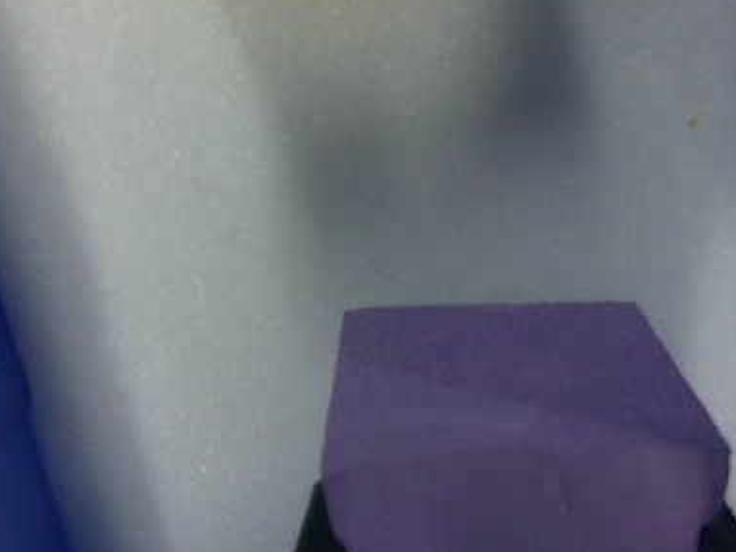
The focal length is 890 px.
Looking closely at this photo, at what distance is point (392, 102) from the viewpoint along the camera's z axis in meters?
0.18

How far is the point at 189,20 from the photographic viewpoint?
171mm

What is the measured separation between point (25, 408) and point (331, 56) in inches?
3.98

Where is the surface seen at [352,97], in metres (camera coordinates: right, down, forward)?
(-0.003, -0.036, 0.176)

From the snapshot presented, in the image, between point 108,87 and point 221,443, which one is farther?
point 221,443

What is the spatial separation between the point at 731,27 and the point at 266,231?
0.10 m

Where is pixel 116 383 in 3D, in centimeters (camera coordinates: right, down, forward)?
(-5.4, 2.3, 19.9)

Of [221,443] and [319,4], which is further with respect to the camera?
[221,443]

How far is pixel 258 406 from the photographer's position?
20.0 cm

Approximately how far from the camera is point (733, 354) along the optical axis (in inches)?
7.60

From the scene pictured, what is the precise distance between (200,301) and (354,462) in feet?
0.24

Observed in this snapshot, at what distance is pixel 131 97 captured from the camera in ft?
0.58

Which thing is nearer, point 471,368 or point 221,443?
point 471,368

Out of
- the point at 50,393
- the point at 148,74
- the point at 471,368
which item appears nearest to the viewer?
the point at 471,368

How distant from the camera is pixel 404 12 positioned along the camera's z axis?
0.556ft

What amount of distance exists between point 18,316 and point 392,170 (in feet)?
0.28

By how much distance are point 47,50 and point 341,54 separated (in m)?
0.06

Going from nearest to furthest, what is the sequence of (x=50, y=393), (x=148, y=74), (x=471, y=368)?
(x=471, y=368) → (x=148, y=74) → (x=50, y=393)

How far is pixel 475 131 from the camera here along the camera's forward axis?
178 mm

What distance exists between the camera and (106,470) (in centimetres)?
20.6

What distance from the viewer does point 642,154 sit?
0.584 ft

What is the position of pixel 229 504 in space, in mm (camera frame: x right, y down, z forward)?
(-31, 51, 208)

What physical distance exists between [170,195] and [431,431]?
80mm
